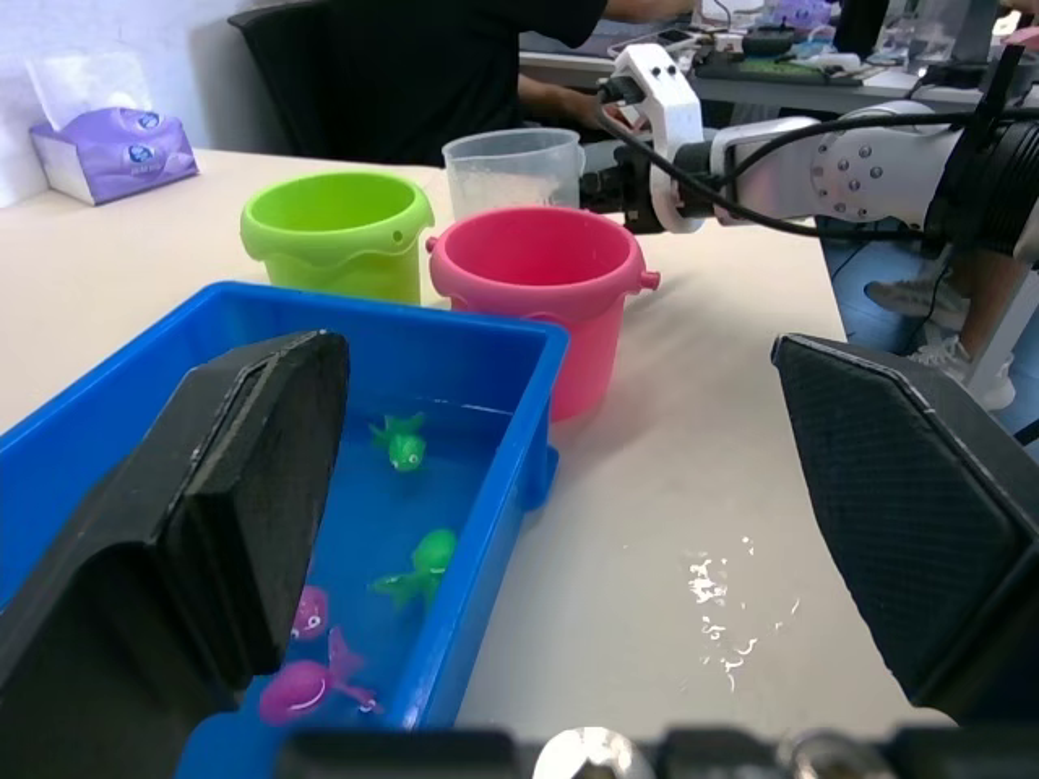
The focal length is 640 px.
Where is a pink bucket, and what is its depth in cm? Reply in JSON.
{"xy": [560, 266], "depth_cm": 37.4}
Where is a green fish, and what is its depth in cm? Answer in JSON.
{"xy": [406, 447], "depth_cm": 30.8}
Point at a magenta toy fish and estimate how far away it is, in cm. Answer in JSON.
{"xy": [304, 682], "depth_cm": 21.2}
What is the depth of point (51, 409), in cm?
24.4
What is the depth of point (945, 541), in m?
0.06
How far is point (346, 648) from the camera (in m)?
0.22
